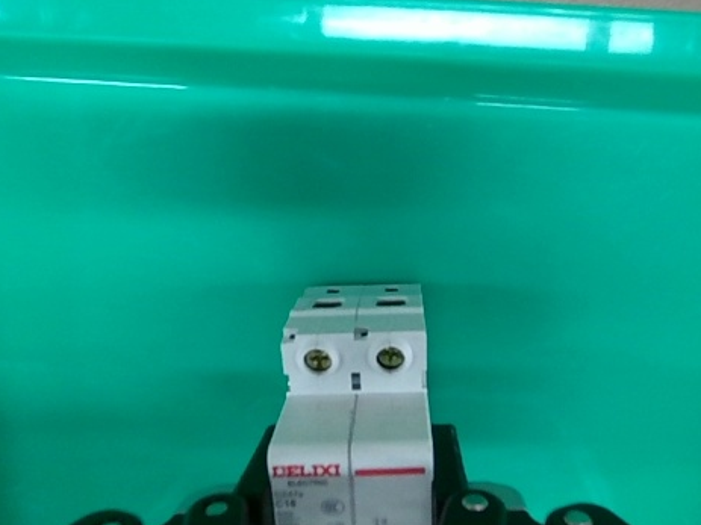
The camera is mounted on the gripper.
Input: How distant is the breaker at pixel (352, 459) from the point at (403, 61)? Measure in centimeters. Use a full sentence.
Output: The real-world distance between the point at (403, 61) and the breaker at pixel (352, 459) is approximately 9.7 centimetres.
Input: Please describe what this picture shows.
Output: The picture shows a white two-pole DELIXI circuit breaker between the black fingers of a gripper, against a glossy green surface with a raised edge.
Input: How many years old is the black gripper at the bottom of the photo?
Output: Its age cannot be determined.
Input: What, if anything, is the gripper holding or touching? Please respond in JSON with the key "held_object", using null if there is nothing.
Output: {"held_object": "white circuit breaker"}
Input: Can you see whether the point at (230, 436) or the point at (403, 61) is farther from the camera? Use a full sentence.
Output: Of the two, the point at (230, 436) and the point at (403, 61), the farther is the point at (230, 436).
